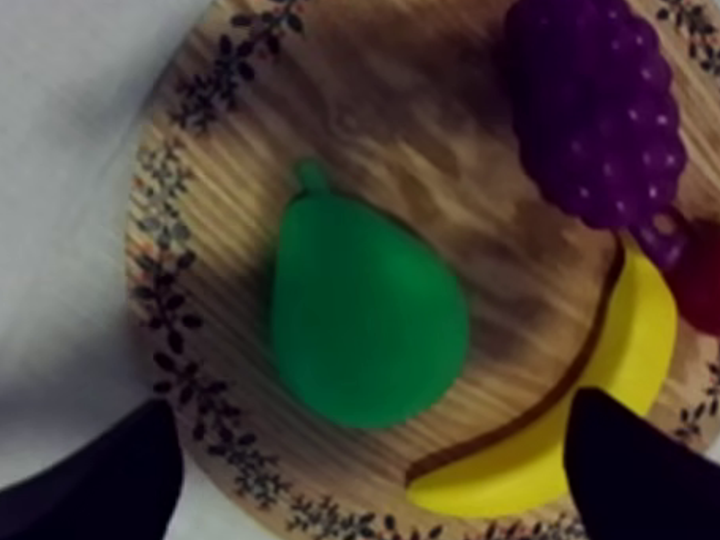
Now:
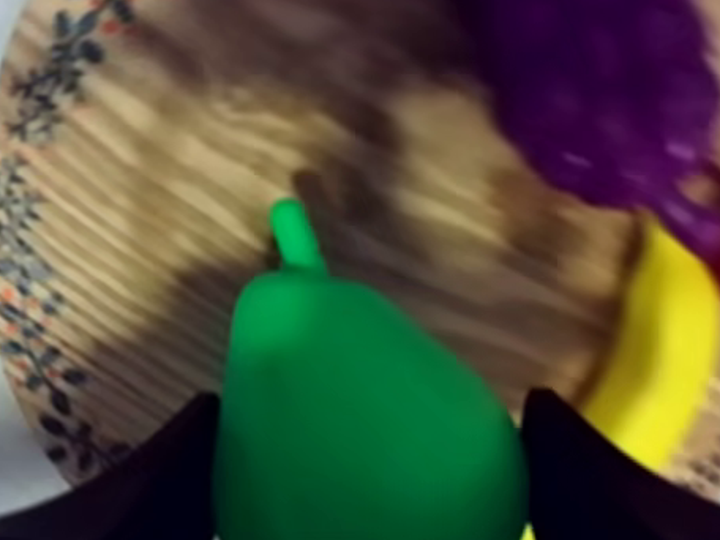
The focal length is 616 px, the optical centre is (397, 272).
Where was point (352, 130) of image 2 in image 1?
[427, 159]
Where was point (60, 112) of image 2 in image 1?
[215, 112]
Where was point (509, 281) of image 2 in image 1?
[523, 281]
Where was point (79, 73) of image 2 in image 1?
[234, 85]
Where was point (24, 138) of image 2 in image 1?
[183, 126]
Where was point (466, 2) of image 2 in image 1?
[516, 77]
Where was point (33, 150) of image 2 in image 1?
[190, 137]
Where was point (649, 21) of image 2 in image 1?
[641, 104]
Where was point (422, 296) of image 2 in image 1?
[461, 285]
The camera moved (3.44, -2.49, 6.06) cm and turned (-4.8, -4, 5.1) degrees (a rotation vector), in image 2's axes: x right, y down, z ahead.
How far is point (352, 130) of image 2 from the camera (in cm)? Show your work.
In image 1: (427, 159)
Lens distortion: small
With the camera's turn undone = (427, 159) rotated by (4.8, 4, -5.1) degrees = (459, 100)
Parallax in x = 459 - 352 = 107 px
Pixels from centre = 459 - 397 = 62 px
Depth = (focal length * move right - pixels from centre * move ahead) / parallax = (616 * 3.44 - 62 * 6.06) / 107 = (2119.04 - 375.72) / 107 = 1743.32 / 107 = 16.3 cm
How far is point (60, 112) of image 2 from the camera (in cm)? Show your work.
In image 1: (215, 112)
Lens distortion: too large to triangulate
Depth by eye ≈ 14.0 cm
